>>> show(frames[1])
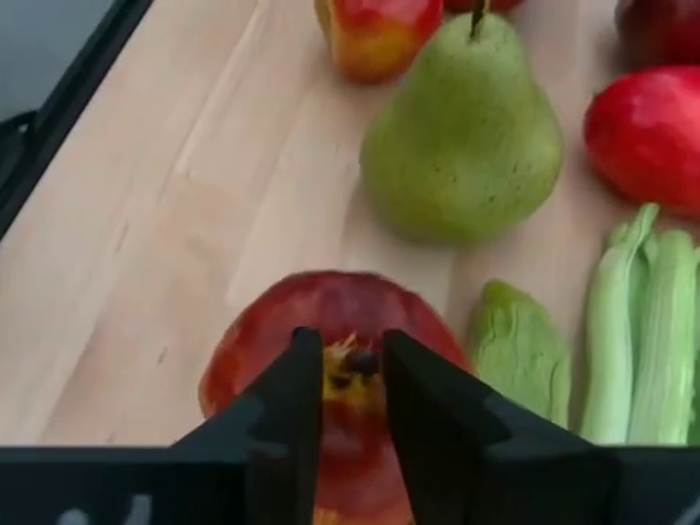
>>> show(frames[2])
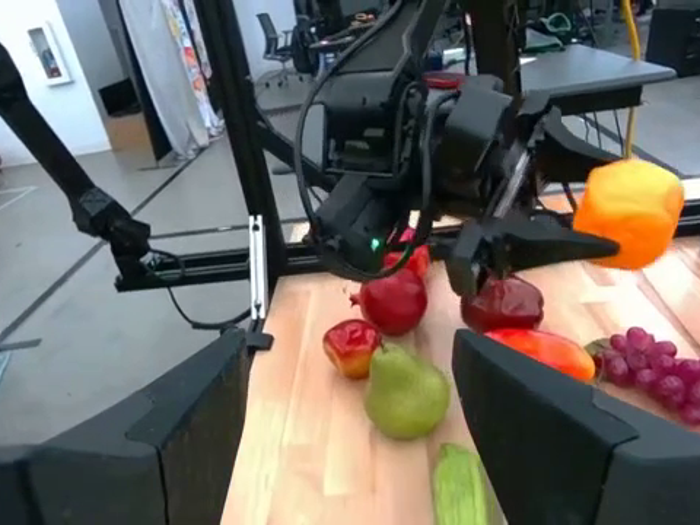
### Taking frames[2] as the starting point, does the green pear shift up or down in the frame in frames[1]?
Up.

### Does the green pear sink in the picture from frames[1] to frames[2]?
Yes.

